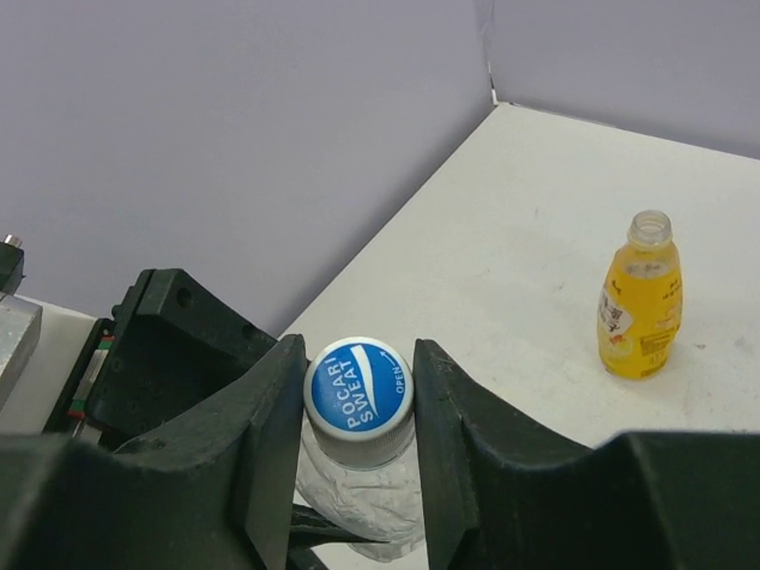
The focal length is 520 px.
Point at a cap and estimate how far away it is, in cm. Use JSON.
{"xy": [360, 387], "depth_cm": 12.8}
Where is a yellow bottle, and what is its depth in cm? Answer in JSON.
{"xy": [643, 289], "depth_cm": 43.0}
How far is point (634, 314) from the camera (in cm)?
45.6
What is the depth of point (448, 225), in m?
0.77
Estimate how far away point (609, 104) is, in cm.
75.6
